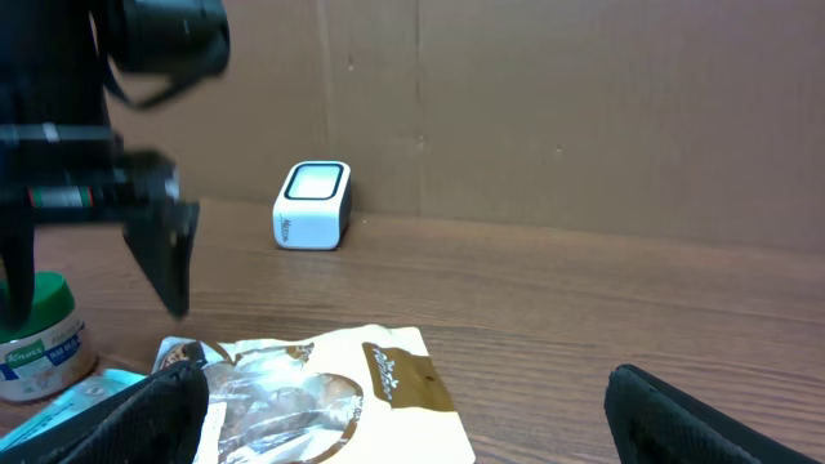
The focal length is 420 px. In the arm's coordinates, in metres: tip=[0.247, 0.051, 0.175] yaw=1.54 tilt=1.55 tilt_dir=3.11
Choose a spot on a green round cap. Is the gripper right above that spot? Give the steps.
Green round cap: pixel (53, 303)
Where the gripper would land: below the picture
Error right in the picture ~ -0.280 m
Error up in the picture ~ 0.194 m
Picture right, in the arm's axes = (cos(yaw), sin(yaw)) = (cos(1.54), sin(1.54)) = (0.031, 1.000)
Picture up, in the arm's axes = (-sin(yaw), cos(yaw)) = (-1.000, 0.031)
Move = error right * picture right + error up * picture up = -0.280 * (0.031, 1.000) + 0.194 * (-1.000, 0.031) = (-0.203, -0.274) m
New position = tip + move = (0.247, 0.051) + (-0.203, -0.274) = (0.044, -0.223) m
Distance to move = sqrt((-0.203)**2 + (-0.274)**2) = 0.341 m
Lined up (within 0.02 m)? 0.341 >= 0.02, so no
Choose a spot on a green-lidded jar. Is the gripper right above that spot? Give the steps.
Green-lidded jar: pixel (47, 355)
Where the gripper would land: below the picture
Error right in the picture ~ -0.286 m
Error up in the picture ~ 0.177 m
Picture right, in the arm's axes = (cos(yaw), sin(yaw)) = (cos(1.54), sin(1.54)) = (0.031, 1.000)
Picture up, in the arm's axes = (-sin(yaw), cos(yaw)) = (-1.000, 0.031)
Move = error right * picture right + error up * picture up = -0.286 * (0.031, 1.000) + 0.177 * (-1.000, 0.031) = (-0.186, -0.281) m
New position = tip + move = (0.247, 0.051) + (-0.186, -0.281) = (0.061, -0.230) m
Distance to move = sqrt((-0.186)**2 + (-0.281)**2) = 0.337 m
Lined up (within 0.02 m)? 0.337 >= 0.02, so no
